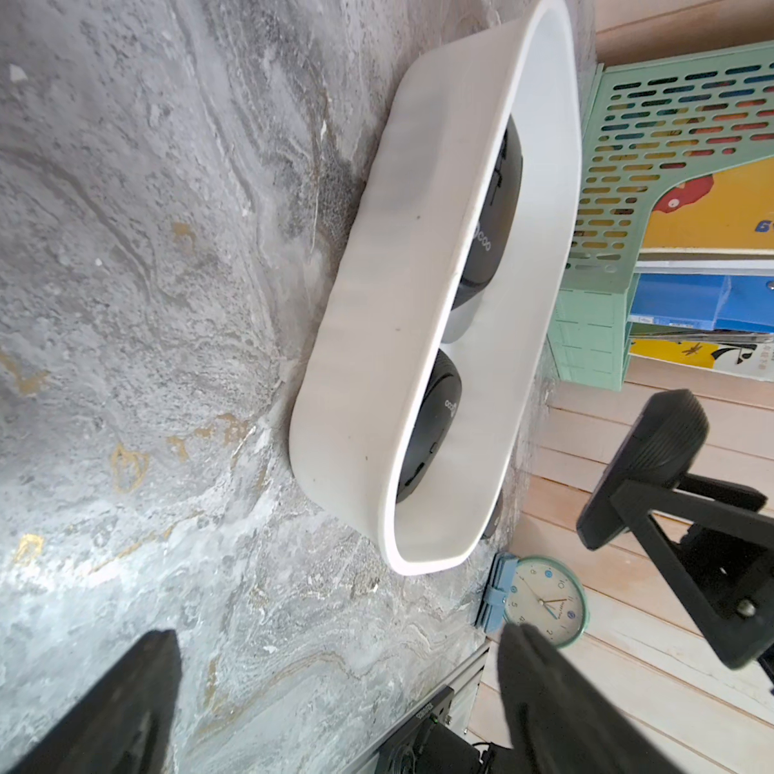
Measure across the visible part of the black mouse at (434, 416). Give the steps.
Real size ~ 8.3 cm
Edge pixels: (410, 493), (452, 363)
Apparent size = sqrt((452 - 410)**2 + (493 - 363)**2) = 137 px
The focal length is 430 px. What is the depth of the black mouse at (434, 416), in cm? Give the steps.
Depth = focal length * real size / apparent size = 430 * 8.3 / 137 = 26.1 cm
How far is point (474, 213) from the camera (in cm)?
15.3
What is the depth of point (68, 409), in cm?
12.4
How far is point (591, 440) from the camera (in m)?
0.715
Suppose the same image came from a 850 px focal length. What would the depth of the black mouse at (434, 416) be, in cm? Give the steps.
Depth = focal length * real size / apparent size = 850 * 8.3 / 137 = 51.5 cm
